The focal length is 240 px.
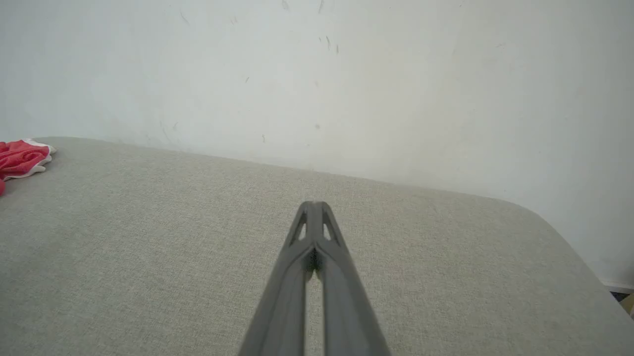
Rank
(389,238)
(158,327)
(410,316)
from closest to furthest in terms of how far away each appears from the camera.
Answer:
(158,327)
(410,316)
(389,238)

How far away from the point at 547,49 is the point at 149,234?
636mm

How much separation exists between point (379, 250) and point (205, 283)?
19.1cm

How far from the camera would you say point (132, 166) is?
40.3 cm

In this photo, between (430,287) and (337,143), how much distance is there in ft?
1.143

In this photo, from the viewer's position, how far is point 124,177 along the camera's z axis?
1.209 feet

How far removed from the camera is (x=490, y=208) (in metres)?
0.407

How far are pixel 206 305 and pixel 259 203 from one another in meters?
0.150

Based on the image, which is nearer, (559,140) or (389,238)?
(389,238)

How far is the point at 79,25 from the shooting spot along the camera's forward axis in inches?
19.22

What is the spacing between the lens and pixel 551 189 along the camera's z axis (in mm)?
504

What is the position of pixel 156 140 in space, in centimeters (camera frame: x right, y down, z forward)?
(-40.9, -9.8, 62.3)

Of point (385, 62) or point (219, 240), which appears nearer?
point (219, 240)

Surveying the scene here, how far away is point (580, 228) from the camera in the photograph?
1.784 ft

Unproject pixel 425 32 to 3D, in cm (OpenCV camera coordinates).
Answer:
(18.1, -24.0, 39.4)

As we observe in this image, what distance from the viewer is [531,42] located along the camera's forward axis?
373 millimetres

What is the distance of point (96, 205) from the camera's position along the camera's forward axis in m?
0.308

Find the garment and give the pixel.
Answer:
[20, 157]
